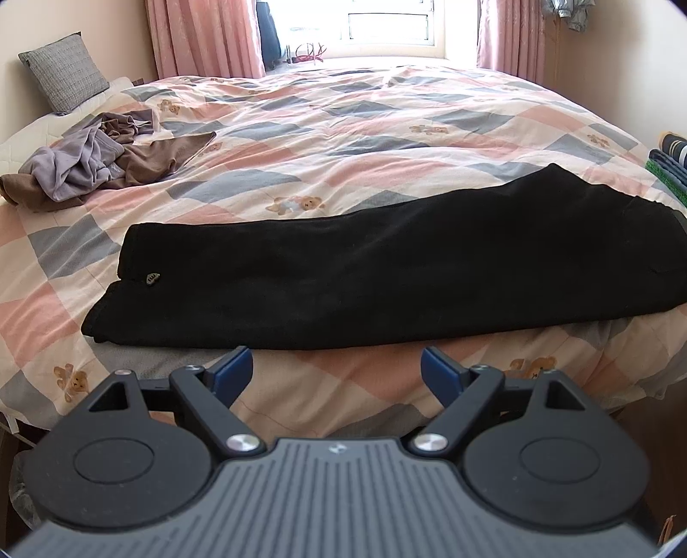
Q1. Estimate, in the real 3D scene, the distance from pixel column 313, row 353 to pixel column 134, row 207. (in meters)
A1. 0.389 m.

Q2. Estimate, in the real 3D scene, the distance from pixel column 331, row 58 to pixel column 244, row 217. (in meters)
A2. 2.538 m.

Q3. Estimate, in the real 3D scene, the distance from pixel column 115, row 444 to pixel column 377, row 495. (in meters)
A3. 0.056 m.

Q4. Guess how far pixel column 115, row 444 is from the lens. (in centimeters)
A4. 5.0 cm.

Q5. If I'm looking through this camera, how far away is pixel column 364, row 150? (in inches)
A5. 22.0 in.

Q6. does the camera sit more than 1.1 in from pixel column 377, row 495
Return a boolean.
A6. True

